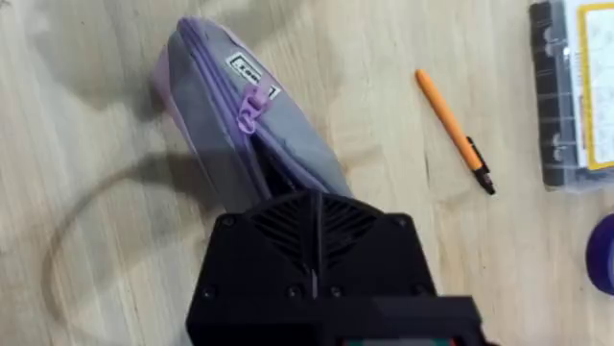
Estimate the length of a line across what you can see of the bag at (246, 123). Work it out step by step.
Physical size ≈ 7.8 cm
Edges: (199, 160), (285, 93)
Apparent size = √((285 − 199)² + (160 − 93)²) = 109 px
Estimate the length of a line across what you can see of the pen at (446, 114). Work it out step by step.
Physical size ≈ 14.7 cm
Edges: (418, 69), (494, 192)
Apparent size = √((494 − 418)² + (192 − 69)²) = 145 px
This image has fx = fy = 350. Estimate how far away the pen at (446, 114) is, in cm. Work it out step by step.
Distance = focal length × physical size / apparent size = 350 × 14.7 / 145 = 35.5 cm
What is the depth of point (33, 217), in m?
0.26
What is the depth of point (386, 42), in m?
0.32
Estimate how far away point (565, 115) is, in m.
0.34
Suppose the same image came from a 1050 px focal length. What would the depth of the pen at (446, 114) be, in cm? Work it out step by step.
Distance = focal length × physical size / apparent size = 1050 × 14.7 / 145 = 106.4 cm
